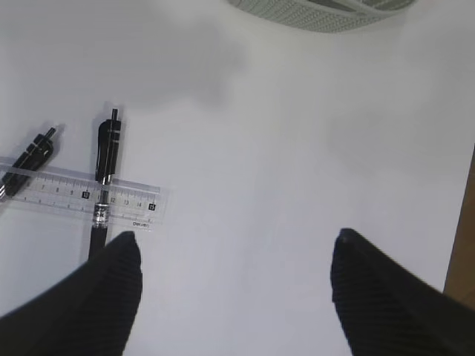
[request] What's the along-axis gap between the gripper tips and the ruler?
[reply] 14.8 centimetres.
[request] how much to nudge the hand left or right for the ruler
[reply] 13.4 centimetres to the left.
